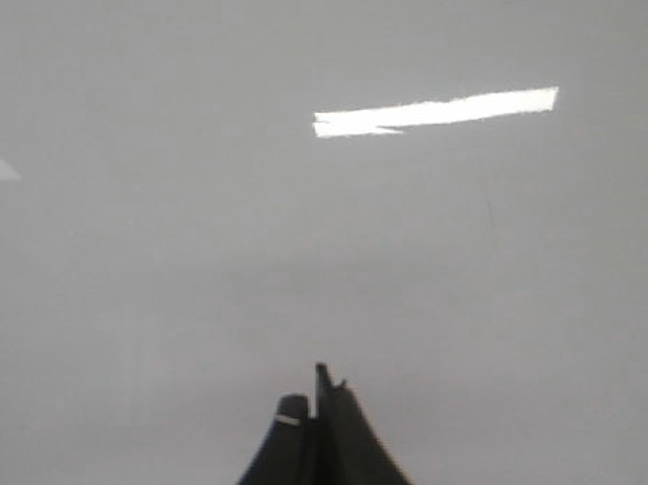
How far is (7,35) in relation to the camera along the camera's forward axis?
1.140ft

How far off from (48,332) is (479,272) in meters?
0.225

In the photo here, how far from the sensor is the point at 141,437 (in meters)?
0.367

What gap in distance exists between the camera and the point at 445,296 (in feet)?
1.137

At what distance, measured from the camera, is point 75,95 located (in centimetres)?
34.7

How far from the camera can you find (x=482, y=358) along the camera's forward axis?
350mm

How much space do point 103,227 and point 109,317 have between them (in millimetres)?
47

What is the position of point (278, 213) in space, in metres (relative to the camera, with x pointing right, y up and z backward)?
(-0.023, 0.014, -0.346)

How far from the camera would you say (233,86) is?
341 mm

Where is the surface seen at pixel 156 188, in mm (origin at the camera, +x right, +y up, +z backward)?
(-85, 27, -349)

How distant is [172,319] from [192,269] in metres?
0.028

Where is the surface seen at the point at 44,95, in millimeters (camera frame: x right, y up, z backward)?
(-140, 74, -349)

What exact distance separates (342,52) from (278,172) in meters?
0.065

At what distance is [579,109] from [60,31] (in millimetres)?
253

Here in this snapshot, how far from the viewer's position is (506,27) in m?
0.328

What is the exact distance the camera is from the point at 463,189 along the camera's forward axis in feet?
1.111

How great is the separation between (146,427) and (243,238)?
11.5 centimetres

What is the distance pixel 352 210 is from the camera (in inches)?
13.51
